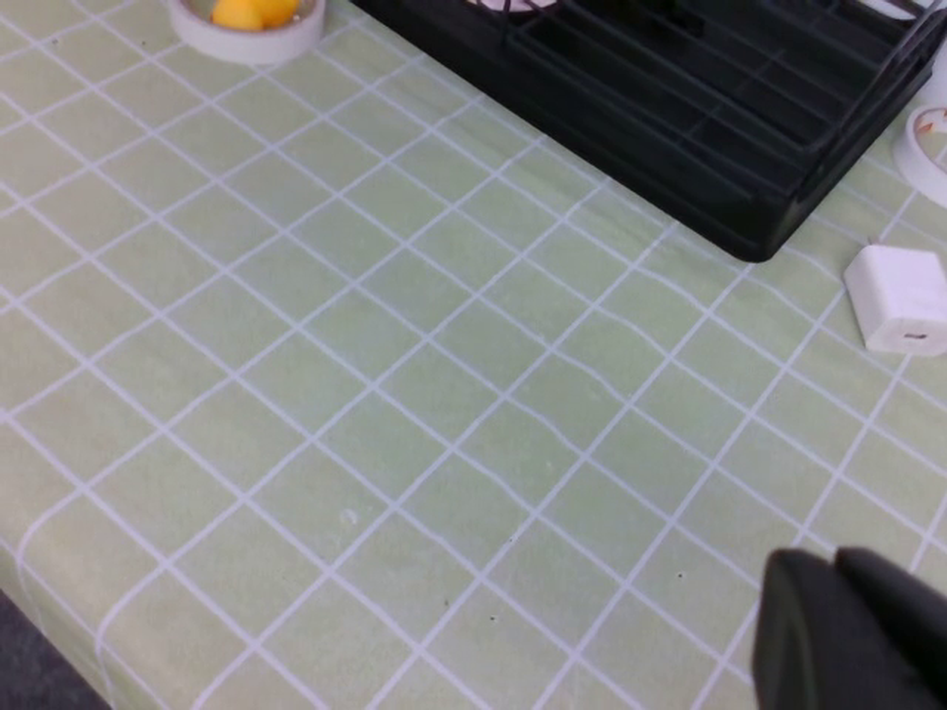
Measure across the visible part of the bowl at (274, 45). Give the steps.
True span: about 8.3 cm
Edges: (176, 32), (321, 32)
Span in the image = 321 - 176 = 145 px
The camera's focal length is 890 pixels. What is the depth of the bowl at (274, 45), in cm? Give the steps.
Distance = focal length * true span / span in the image = 890 * 8.3 / 145 = 50.9 cm
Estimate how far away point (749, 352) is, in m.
0.470
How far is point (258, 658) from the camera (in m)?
0.337
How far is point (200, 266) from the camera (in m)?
0.437
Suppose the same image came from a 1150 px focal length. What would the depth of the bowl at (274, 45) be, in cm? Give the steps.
Distance = focal length * true span / span in the image = 1150 * 8.3 / 145 = 65.8 cm
